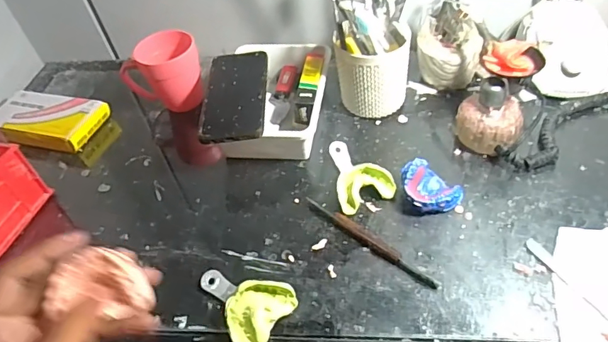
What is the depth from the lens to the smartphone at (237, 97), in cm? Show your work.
Edges: (237, 53), (230, 141)
True size parallel to the image plane ≈ 11.3 cm
Size in pixels = √((237 - 230)² + (141 - 53)²) = 88 px
Focal length ≈ 460 px
Depth = focal length × true size / size in pixels = 460 × 11.3 / 88 = 59.1 cm
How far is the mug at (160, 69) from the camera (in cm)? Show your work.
Edges: (119, 73), (201, 73)
True size parallel to the image plane ≈ 11.7 cm
Size in pixels = 201 - 119 = 82 px
Depth = focal length × true size / size in pixels = 460 × 11.7 / 82 = 65.6 cm
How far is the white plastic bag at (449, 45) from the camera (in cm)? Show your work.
Edges: (449, 0), (449, 90)
True size parallel to the image plane ≈ 12.7 cm
Size in pixels = 90 - 0 = 90 px
Depth = focal length × true size / size in pixels = 460 × 12.7 / 90 = 64.9 cm
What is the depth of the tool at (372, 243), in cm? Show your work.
Edges: (307, 198), (439, 288)
True size parallel to the image plane ≈ 17.1 cm
Size in pixels = √((439 - 307)² + (288 - 198)²) = 160 px
Depth = focal length × true size / size in pixels = 460 × 17.1 / 160 = 49.2 cm
